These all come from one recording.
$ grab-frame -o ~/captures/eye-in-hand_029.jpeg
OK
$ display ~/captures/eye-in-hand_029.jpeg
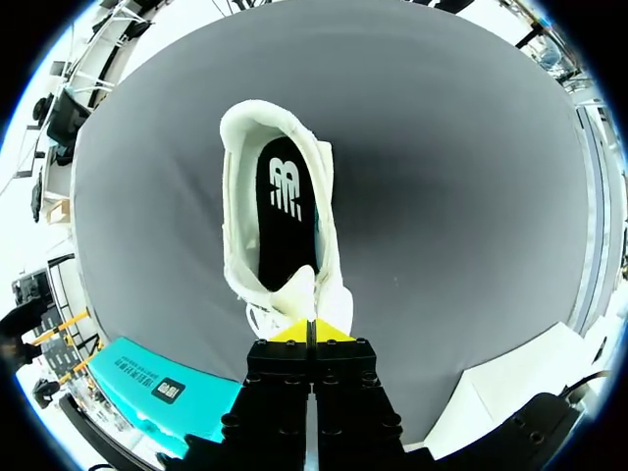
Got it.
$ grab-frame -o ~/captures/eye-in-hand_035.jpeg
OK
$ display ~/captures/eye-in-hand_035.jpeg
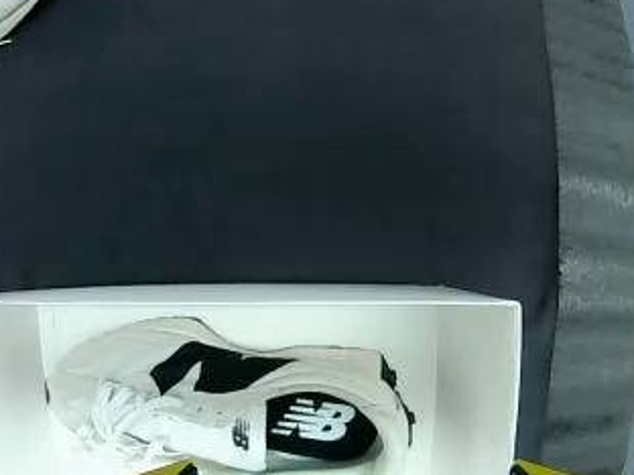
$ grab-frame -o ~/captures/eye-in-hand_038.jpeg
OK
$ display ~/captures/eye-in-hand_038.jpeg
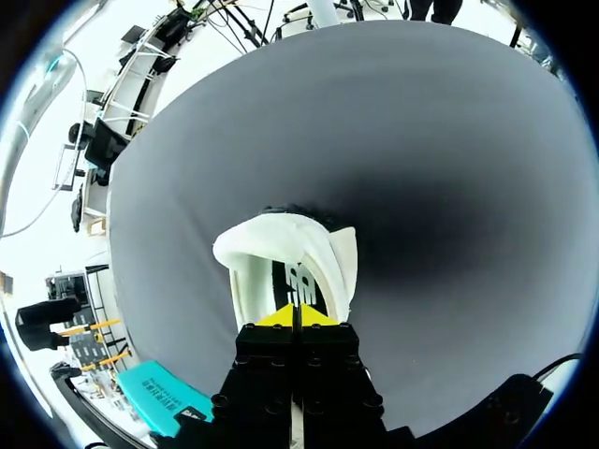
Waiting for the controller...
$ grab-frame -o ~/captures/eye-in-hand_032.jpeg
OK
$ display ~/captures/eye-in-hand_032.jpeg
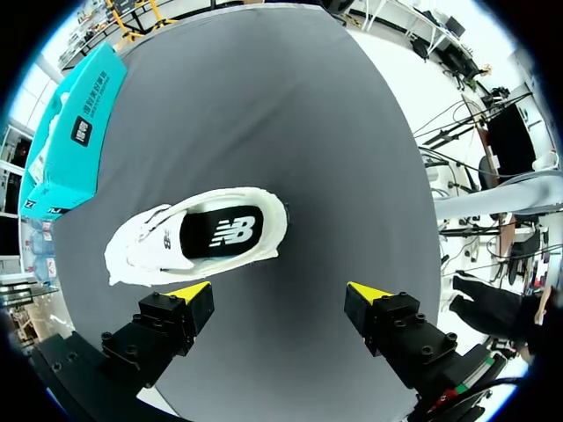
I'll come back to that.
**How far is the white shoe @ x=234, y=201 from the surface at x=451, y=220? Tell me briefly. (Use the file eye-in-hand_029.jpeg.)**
Straight line: 233 mm.

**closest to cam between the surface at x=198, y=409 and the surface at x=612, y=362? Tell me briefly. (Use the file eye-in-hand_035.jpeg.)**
Looks like the surface at x=198, y=409.

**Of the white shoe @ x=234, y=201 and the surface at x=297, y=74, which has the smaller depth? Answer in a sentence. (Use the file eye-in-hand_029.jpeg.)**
The nearer one is the white shoe @ x=234, y=201.

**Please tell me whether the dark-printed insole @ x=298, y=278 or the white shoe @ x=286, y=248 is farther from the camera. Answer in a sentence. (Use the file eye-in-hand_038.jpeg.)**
The dark-printed insole is further.

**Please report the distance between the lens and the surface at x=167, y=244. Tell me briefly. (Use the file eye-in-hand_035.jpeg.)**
Somewhere near 346 mm.

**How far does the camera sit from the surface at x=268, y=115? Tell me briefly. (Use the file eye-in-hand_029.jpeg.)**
Depth: 113 mm.

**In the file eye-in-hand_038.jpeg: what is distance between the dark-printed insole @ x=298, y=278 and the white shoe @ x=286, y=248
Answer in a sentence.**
I get 58 mm.

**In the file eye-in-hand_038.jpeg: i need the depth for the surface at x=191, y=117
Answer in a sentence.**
I'd estimate 284 mm.

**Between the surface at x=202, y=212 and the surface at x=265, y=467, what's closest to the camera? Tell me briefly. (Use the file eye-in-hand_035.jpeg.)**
The surface at x=265, y=467.

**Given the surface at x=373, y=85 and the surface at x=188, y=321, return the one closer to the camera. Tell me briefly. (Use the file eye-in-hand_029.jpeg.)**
Should be the surface at x=373, y=85.

